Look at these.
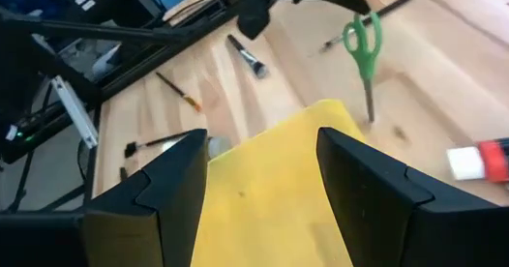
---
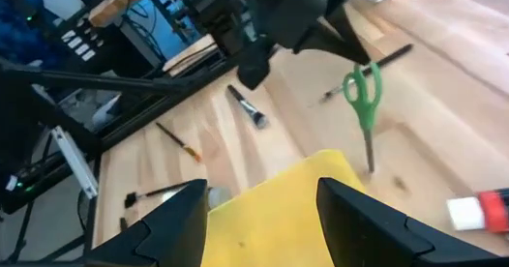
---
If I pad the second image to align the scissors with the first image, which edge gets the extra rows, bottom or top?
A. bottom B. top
A. bottom
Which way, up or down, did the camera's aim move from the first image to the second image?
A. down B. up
B. up
